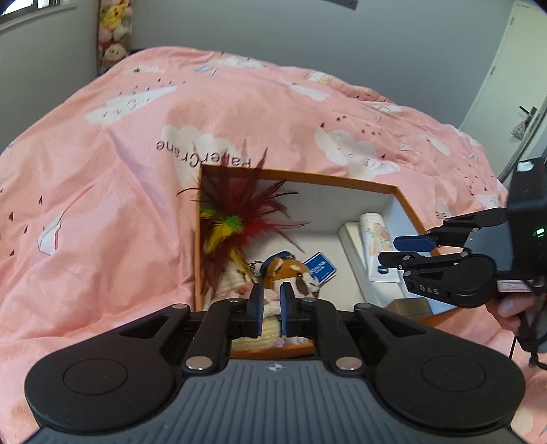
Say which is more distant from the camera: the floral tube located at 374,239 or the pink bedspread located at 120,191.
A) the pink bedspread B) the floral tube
B) the floral tube
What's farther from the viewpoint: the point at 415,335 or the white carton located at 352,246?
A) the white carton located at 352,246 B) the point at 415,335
A) the white carton located at 352,246
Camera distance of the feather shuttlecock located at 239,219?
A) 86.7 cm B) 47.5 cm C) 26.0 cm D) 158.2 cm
C) 26.0 cm
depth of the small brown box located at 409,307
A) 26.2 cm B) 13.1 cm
A) 26.2 cm
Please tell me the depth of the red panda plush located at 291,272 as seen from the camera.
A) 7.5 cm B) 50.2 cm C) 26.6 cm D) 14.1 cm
C) 26.6 cm
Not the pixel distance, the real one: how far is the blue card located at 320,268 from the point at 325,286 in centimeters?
2.5 cm
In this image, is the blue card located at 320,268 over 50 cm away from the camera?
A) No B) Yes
A) No
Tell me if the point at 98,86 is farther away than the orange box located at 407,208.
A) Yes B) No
A) Yes
